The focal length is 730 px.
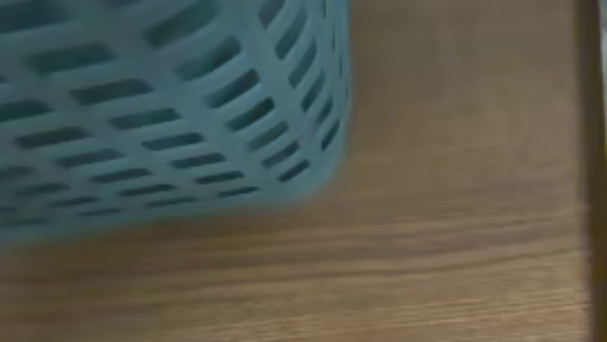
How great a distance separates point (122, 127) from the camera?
0.905 feet

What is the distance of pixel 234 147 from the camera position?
0.997 feet

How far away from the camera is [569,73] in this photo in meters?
0.391

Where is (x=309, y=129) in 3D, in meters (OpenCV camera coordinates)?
(0.004, -0.017, 0.328)

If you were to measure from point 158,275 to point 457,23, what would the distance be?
0.719 feet

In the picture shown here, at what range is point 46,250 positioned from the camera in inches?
17.26

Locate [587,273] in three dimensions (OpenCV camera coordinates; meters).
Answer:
(0.142, 0.051, 0.346)

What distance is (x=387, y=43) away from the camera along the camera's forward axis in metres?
0.430

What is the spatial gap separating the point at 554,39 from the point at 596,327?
0.164 m

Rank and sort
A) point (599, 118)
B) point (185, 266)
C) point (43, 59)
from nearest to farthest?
1. point (43, 59)
2. point (599, 118)
3. point (185, 266)

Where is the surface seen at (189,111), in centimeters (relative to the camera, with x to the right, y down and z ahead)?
(-3.8, -2.0, 26.9)

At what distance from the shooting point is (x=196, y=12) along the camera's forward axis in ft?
0.728

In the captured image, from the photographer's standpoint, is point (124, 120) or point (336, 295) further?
point (336, 295)

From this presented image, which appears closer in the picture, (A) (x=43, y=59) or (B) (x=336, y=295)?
(A) (x=43, y=59)

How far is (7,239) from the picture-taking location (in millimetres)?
423

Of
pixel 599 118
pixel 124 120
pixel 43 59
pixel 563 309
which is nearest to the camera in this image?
pixel 43 59

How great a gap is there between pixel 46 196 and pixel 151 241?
9.0cm

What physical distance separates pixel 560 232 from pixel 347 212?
0.114 metres

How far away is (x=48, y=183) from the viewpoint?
32.3cm

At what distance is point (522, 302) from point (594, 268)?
4.0 centimetres

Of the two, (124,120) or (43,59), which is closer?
(43,59)

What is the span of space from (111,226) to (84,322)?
0.181 ft

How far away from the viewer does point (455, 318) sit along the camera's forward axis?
357 millimetres
